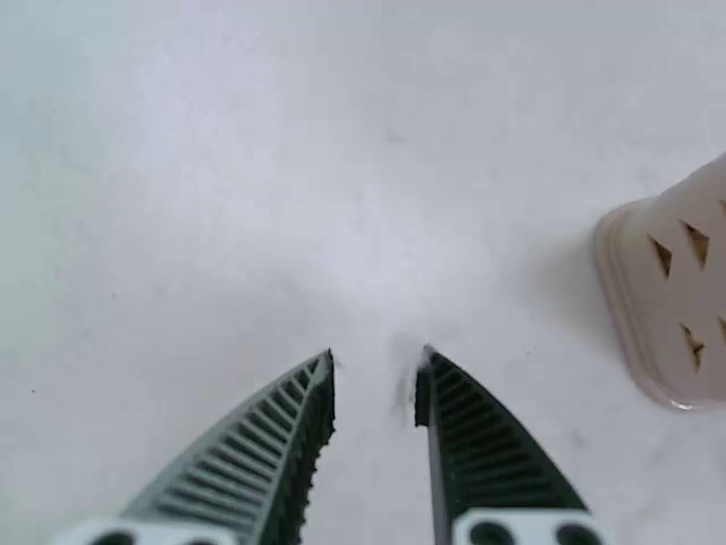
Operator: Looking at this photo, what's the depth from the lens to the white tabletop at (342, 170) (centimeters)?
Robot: 18.7
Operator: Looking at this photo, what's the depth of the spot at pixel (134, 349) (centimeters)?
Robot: 17.4
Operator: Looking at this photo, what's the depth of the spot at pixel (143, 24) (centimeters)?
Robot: 19.9
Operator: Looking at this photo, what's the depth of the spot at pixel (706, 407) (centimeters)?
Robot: 16.9
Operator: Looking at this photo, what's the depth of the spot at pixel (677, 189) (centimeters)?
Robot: 14.7
